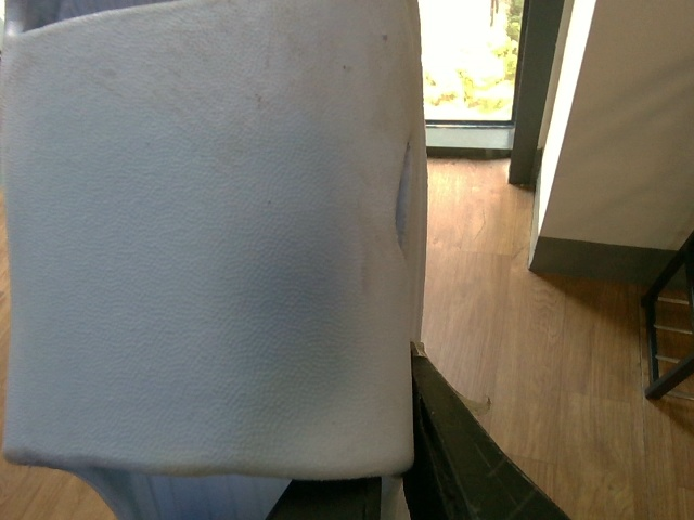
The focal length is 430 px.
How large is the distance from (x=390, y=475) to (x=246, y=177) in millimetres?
51

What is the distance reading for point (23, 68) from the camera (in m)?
0.065

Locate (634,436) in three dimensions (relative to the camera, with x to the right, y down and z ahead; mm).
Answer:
(413, 244, 614)

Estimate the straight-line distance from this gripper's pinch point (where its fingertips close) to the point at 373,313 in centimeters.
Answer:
3.7

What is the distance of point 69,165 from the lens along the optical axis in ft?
0.201

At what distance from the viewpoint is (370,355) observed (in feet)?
0.219

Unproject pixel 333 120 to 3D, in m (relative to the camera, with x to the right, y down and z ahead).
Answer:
(-0.002, -0.021, 0.062)

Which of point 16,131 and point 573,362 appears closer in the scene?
point 16,131

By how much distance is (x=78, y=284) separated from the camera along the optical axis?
0.201 feet

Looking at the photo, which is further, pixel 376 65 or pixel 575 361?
pixel 575 361

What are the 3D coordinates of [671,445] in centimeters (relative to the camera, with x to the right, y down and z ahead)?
(45.4, 25.1, 59.9)

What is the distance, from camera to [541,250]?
0.777 m

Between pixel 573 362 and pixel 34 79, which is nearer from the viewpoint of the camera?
pixel 34 79

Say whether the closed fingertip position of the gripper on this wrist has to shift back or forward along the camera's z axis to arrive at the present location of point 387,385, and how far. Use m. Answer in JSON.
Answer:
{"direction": "back", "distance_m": 0.032}

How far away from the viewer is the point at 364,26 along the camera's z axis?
66mm

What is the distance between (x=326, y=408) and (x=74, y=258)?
0.042 meters

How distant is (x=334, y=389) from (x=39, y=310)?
0.150 feet

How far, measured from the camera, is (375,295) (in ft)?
0.223

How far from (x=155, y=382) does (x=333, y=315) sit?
0.026m

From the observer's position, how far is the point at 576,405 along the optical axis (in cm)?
64.9

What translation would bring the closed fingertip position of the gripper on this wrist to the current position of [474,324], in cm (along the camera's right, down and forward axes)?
(21.2, 8.0, 64.9)

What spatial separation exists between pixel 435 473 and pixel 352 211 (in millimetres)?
40

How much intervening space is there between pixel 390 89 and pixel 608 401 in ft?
2.401

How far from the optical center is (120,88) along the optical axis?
0.059 metres

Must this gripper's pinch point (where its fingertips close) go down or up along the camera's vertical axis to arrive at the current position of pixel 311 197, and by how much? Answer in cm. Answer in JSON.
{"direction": "up", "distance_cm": 3.1}
